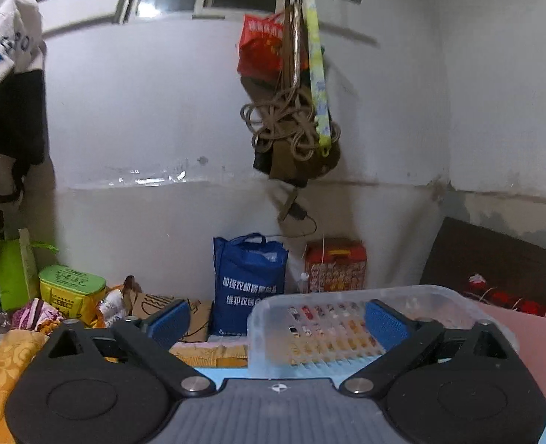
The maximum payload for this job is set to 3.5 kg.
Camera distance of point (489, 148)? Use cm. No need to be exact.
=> 94 cm
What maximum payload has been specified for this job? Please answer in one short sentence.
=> The maximum payload is 3.5 kg.
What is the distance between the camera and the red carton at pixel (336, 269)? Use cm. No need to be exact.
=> 111 cm
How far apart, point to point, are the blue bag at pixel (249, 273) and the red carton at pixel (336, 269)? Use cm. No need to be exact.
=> 39 cm
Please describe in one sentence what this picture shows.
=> A gripper with blue pads faces a white bin, with a blue bag, a red box and other items along a worn white wall and a bundle of rope hanging above.
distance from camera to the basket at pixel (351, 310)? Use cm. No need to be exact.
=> 33 cm
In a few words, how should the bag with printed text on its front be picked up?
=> Lift gently by the top handle.
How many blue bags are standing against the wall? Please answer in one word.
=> One
